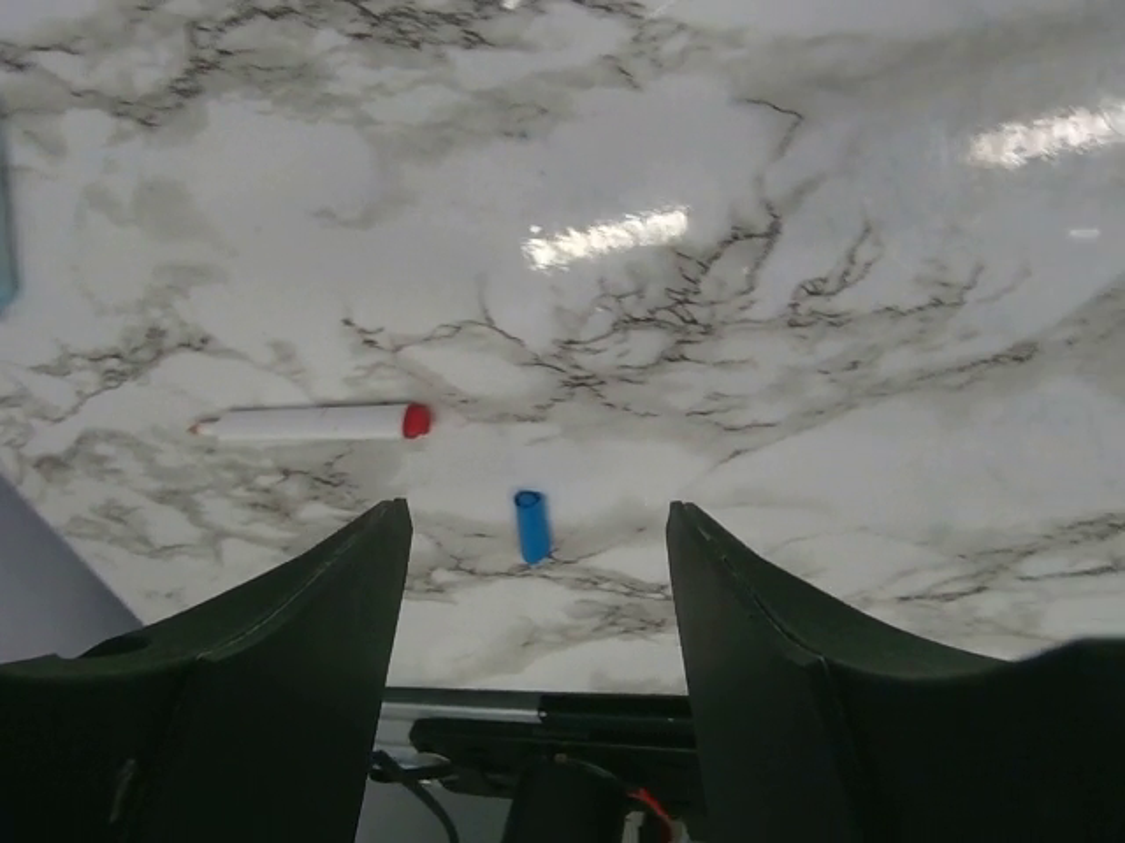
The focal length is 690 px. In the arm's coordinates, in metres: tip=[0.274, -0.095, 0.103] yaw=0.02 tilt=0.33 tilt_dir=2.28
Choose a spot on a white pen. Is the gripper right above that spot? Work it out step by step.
White pen: pixel (361, 420)
Going straight down, the gripper lands at: (608, 328)
Error right in the image ≈ -0.092 m
Error up in the image ≈ -0.044 m
Image right, in the arm's axes = (cos(yaw), sin(yaw)) = (cos(0.02), sin(0.02)) = (1.000, 0.020)
Image up, in the arm's axes = (-sin(yaw), cos(yaw)) = (-0.020, 1.000)
Move = error right · image right + error up · image up = -0.092 · (1.000, 0.020) + (-0.044) · (-0.020, 1.000) = (-0.091, -0.046) m
Target = tip + move = (0.274, -0.095) + (-0.091, -0.046) = (0.183, -0.141) m
Length of the move = √((-0.091)² + (-0.046)²) = 0.102 m
Lined up (within 0.02 m)? 0.102 ≥ 0.02, so no
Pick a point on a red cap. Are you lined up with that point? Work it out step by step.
Red cap: pixel (415, 420)
Going straight down, the gripper lands at: (608, 328)
Error right in the image ≈ -0.070 m
Error up in the image ≈ -0.042 m
Image right, in the arm's axes = (cos(yaw), sin(yaw)) = (cos(0.02), sin(0.02)) = (1.000, 0.020)
Image up, in the arm's axes = (-sin(yaw), cos(yaw)) = (-0.020, 1.000)
Move = error right · image right + error up · image up = -0.070 · (1.000, 0.020) + (-0.042) · (-0.020, 1.000) = (-0.069, -0.043) m
Target = tip + move = (0.274, -0.095) + (-0.069, -0.043) = (0.205, -0.138) m
Length of the move = √((-0.069)² + (-0.043)²) = 0.081 m
Lined up (within 0.02 m)? 0.081 ≥ 0.02, so no
